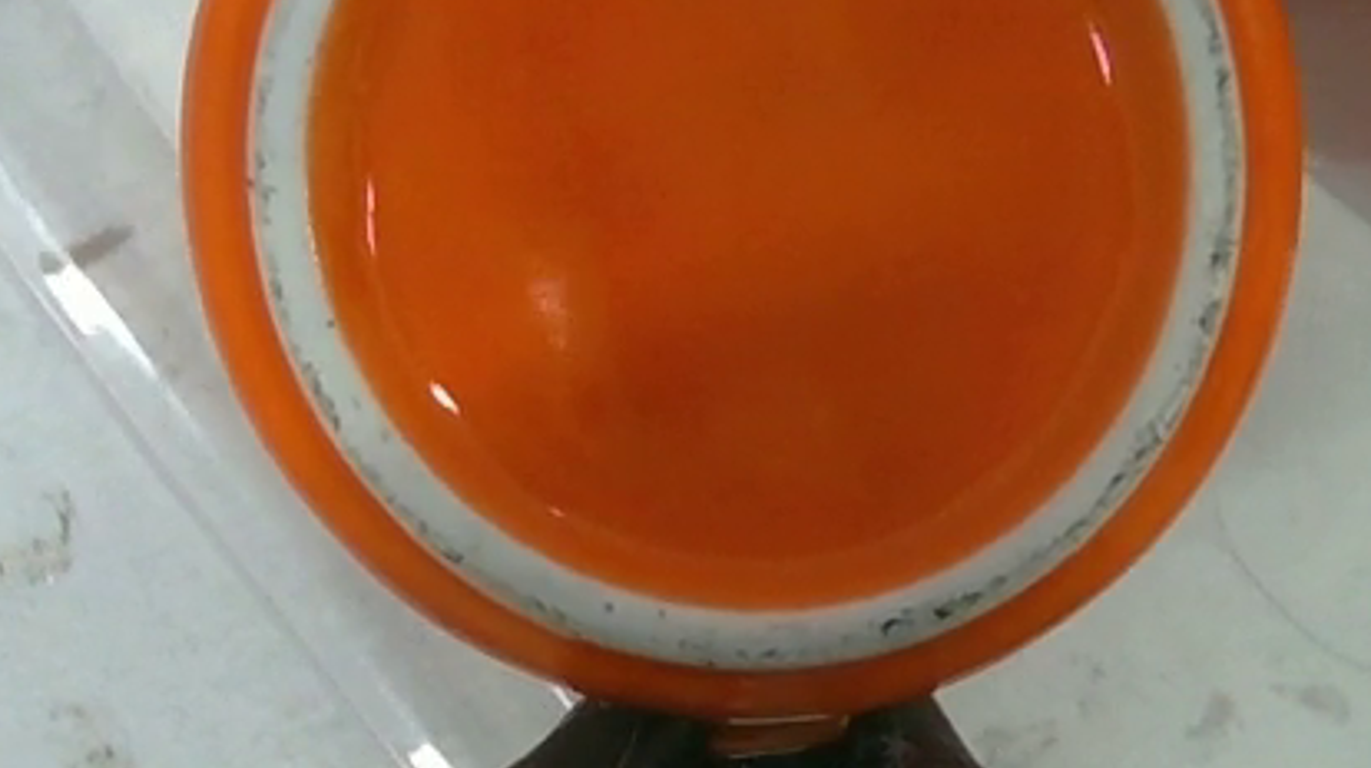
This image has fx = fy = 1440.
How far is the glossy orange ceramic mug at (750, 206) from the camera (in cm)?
10.0
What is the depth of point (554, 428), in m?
0.105
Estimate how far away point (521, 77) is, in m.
0.098
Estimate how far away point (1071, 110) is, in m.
0.101
